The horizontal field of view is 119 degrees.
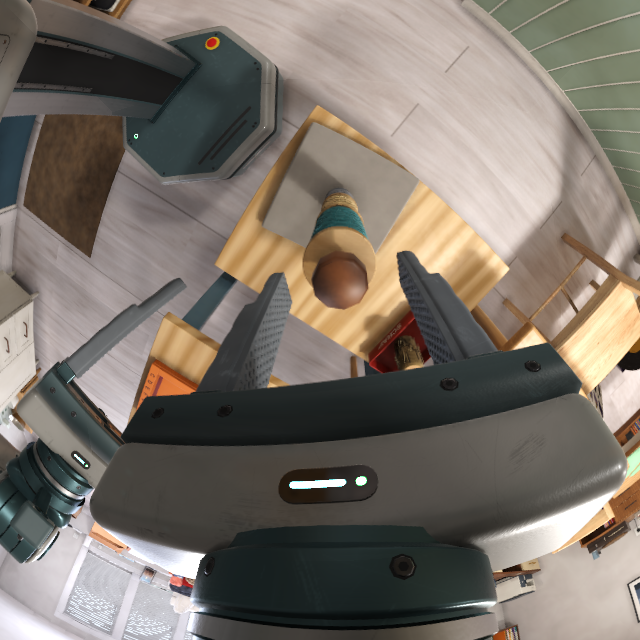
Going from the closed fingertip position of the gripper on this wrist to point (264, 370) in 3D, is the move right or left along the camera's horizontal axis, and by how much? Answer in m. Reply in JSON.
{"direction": "left", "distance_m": 0.041}

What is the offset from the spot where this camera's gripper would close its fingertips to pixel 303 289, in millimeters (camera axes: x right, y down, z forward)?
(-55, -44, 525)

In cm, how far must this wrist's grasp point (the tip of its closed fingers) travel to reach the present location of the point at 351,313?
55.3

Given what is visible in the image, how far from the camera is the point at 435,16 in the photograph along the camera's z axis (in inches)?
27.95

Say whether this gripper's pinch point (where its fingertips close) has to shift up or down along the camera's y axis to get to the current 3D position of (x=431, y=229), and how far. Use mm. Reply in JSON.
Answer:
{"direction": "up", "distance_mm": 174}

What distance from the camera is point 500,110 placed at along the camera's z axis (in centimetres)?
88.0

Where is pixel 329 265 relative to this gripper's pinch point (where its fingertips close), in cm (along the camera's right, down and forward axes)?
(-0.9, -0.7, -0.7)

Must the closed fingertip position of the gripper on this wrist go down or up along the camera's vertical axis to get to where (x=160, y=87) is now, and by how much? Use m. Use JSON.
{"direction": "up", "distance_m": 0.656}

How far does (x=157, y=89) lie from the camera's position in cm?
63.3

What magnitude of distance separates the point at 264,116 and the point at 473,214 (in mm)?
889

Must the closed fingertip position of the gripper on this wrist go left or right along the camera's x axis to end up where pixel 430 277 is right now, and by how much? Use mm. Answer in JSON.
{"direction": "right", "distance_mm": 41}

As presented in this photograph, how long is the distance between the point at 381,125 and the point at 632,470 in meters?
1.920

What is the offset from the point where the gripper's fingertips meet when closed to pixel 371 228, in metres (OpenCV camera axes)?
(0.093, -0.163, 0.414)

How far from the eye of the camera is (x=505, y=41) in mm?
707

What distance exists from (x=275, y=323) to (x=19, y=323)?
2.139m

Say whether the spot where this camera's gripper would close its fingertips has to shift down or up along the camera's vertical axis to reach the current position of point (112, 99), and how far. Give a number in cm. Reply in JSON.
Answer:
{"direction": "up", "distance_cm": 53.3}

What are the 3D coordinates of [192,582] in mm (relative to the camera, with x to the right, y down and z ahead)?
(-1907, 3926, 3124)

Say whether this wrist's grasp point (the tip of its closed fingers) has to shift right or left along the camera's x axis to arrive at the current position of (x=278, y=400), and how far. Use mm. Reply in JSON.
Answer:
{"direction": "left", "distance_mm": 26}

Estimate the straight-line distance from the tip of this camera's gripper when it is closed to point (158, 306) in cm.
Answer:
14.8

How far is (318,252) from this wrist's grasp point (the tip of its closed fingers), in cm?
4.5
